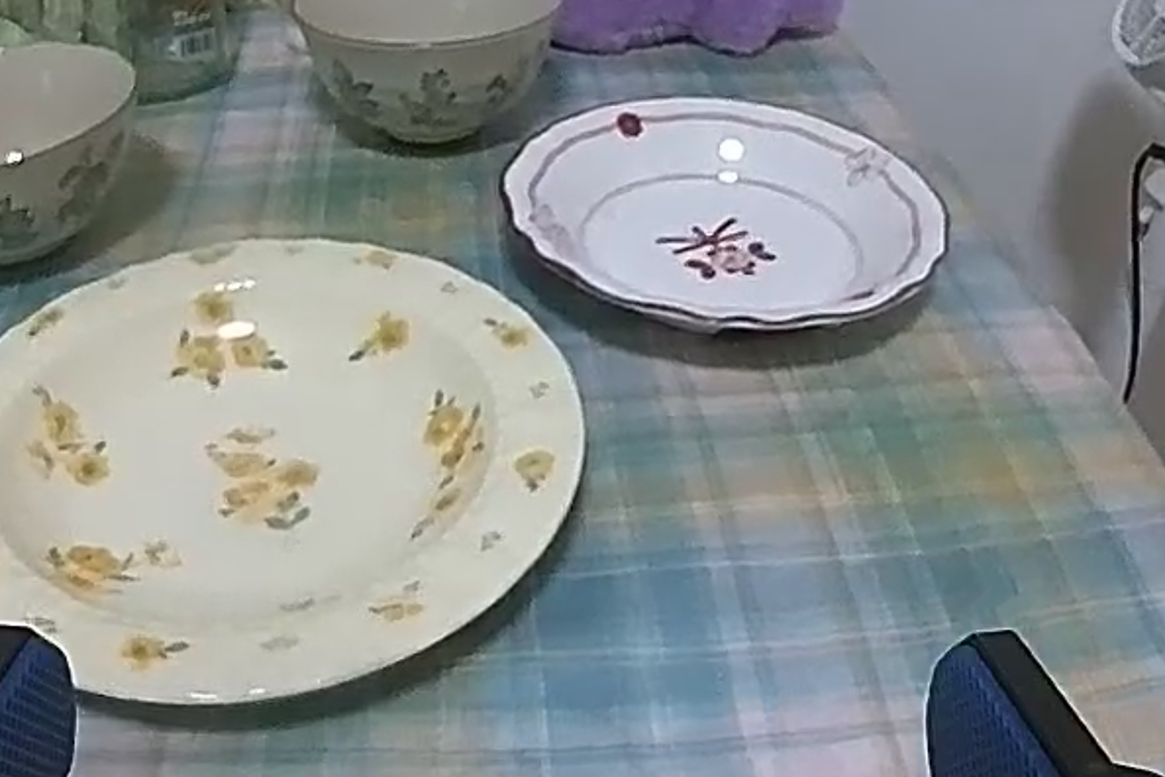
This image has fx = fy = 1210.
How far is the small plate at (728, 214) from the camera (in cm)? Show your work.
True size ≈ 17.5 cm
Edge pixels: (506, 214), (946, 214)
Size in pixels = 946 - 506 = 440 px
Distance = focal length * true size / size in pixels = 1210 * 17.5 / 440 = 48.1 cm
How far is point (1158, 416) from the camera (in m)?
1.011
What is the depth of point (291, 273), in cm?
42.5
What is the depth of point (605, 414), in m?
0.407
